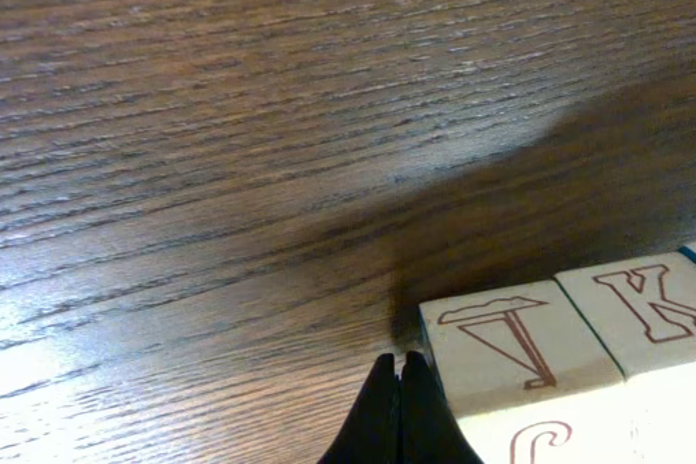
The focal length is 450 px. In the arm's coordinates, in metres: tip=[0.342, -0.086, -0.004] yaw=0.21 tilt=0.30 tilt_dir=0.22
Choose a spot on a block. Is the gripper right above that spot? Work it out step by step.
Block: pixel (685, 338)
Going straight down, the gripper lands at: (391, 350)
Gap right in the picture ≈ 0.049 m
Gap up in the picture ≈ 0.017 m
Picture right, in the arm's axes = (cos(yaw), sin(yaw)) = (cos(0.21), sin(0.21)) = (0.978, 0.208)
Picture up, in the arm's axes = (-sin(yaw), cos(yaw)) = (-0.208, 0.978)
Move = gap right × picture right + gap up × picture up = 0.049 × (0.978, 0.208) + 0.017 × (-0.208, 0.978) = (0.044, 0.027) m
New position = tip + move = (0.342, -0.086) + (0.044, 0.027) = (0.386, -0.059) m
Length of the move = √(0.044² + 0.027²) = 0.052 m
Lined up (within 0.02 m)? 0.052 ≥ 0.02, so no
